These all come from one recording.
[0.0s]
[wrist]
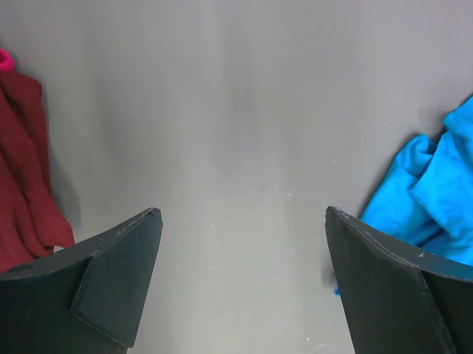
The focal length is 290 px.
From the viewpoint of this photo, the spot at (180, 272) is 30 cm away.
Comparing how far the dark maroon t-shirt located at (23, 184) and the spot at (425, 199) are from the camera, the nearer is the dark maroon t-shirt located at (23, 184).
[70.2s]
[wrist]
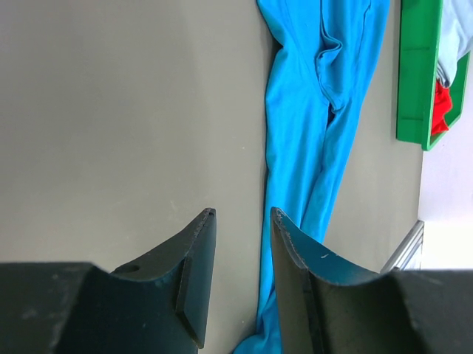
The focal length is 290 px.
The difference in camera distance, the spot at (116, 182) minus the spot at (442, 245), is -64 cm.
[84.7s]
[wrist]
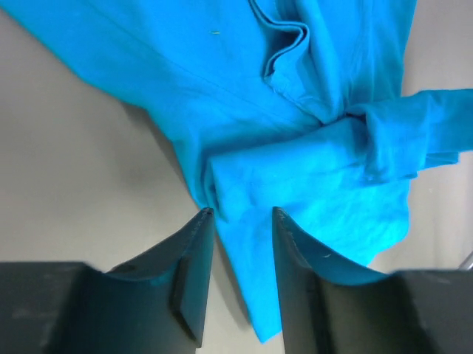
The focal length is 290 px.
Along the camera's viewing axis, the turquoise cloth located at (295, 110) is 19 cm out.
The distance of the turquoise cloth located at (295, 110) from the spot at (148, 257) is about 14 cm.
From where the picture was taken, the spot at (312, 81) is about 19 cm away.
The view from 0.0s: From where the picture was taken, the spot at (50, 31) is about 26 cm away.
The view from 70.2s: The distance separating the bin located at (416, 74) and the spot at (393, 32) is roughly 9 cm.
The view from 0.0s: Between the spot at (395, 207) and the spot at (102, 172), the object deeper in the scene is the spot at (395, 207).
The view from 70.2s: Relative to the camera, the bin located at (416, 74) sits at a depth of 51 cm.
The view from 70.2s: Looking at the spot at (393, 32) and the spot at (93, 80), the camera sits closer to the spot at (93, 80).
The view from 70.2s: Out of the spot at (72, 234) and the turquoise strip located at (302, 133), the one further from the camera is the turquoise strip located at (302, 133).
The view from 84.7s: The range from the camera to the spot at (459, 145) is 20 cm.
